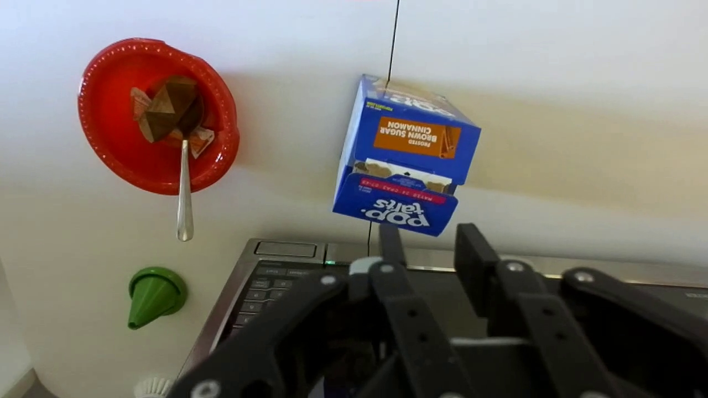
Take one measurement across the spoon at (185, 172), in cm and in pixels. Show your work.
True size ≈ 14.2 cm
Edge pixels: (180, 239), (191, 102)
Size in pixels = sqrt((191 - 180)^2 + (239 - 102)^2) = 137 px
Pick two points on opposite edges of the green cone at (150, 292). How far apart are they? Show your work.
True size ≈ 6.4 cm
Edge pixels: (141, 269), (161, 316)
Size in pixels = sqrt((161 - 141)^2 + (316 - 269)^2) = 51 px
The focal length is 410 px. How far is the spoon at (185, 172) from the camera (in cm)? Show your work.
Depth = focal length * true size / size in pixels = 410 * 14.2 / 137 = 42.5 cm
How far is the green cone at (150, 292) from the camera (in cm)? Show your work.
Depth = focal length * true size / size in pixels = 410 * 6.4 / 51 = 51.5 cm
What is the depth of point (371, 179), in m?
0.302
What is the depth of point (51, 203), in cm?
47.6
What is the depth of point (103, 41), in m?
0.405
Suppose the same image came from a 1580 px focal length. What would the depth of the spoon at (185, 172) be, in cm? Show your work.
Depth = focal length * true size / size in pixels = 1580 * 14.2 / 137 = 163.8 cm
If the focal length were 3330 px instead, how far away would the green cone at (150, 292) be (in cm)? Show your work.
Depth = focal length * true size / size in pixels = 3330 * 6.4 / 51 = 417.9 cm
